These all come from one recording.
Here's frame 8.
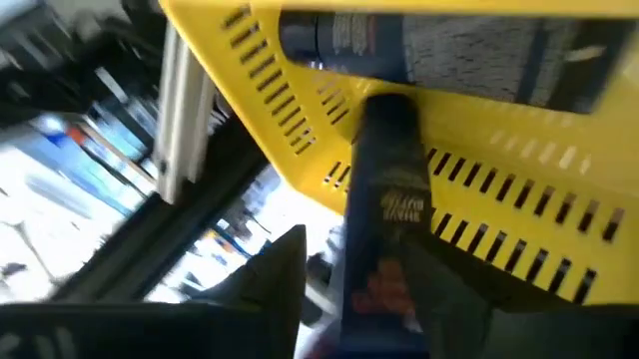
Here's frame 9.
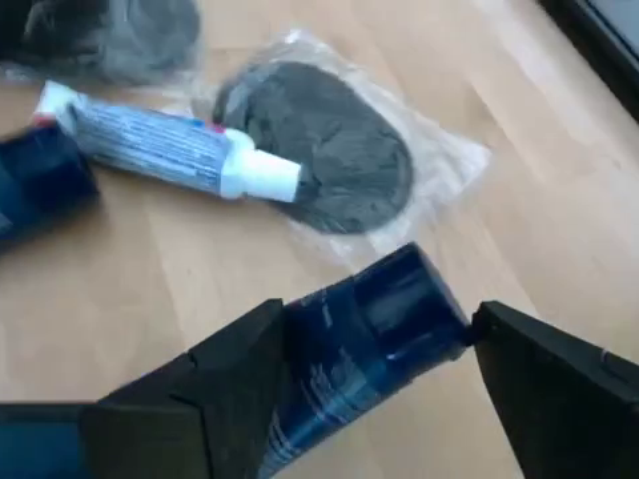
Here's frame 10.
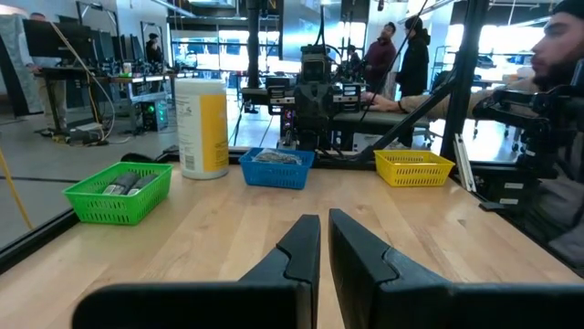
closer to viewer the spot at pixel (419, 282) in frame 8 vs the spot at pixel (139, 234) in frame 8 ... The spot at pixel (419, 282) in frame 8.
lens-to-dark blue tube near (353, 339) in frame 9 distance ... 9.5cm.
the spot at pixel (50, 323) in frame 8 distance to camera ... 3.6cm.
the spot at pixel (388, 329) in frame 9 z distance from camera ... 9.3cm.
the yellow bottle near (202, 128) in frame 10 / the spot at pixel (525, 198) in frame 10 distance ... 79.4cm.
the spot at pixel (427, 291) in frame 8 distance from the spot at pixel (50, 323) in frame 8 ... 7.6cm.
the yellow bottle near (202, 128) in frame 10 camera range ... 60.0cm.
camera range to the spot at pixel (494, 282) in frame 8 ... 6.6cm.
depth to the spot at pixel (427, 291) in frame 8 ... 8.5cm.
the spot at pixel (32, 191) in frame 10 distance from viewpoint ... 228.3cm.
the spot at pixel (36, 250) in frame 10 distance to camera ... 38.7cm.
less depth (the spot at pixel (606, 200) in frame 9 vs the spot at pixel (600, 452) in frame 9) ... The spot at pixel (600, 452) in frame 9.
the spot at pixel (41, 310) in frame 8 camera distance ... 3.6cm.
